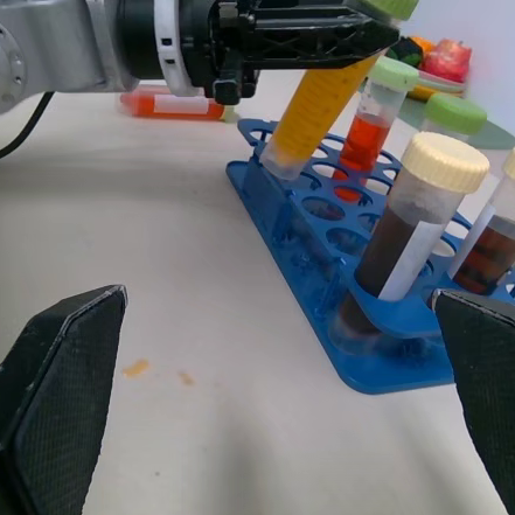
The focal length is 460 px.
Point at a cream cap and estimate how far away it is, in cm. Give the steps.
Location: (437, 158)
Edges: (409, 146), (482, 179)
Span in the image = sqrt((482 - 409)^2 + (179 - 146)^2) = 80 px
Physical span ≈ 3.3 cm
Distance = focal length * physical span / span in the image = 460 * 3.3 / 80 = 19.0 cm
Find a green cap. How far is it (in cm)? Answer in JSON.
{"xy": [450, 111], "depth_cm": 25.8}
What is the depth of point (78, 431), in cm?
7.4
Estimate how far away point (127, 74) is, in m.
0.255
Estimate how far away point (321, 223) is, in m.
0.267
